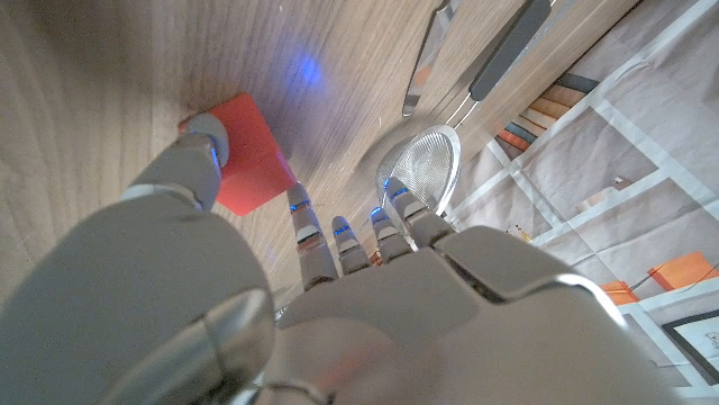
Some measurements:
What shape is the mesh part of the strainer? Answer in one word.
Round
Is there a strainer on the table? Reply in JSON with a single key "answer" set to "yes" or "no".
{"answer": "yes"}
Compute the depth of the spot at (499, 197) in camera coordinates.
It's about 22.8 in away.
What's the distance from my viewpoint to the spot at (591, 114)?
Approximately 17.1 in.
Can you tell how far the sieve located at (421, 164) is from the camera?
Somewhere near 12.4 in.
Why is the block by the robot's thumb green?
It isn't green; it's red.
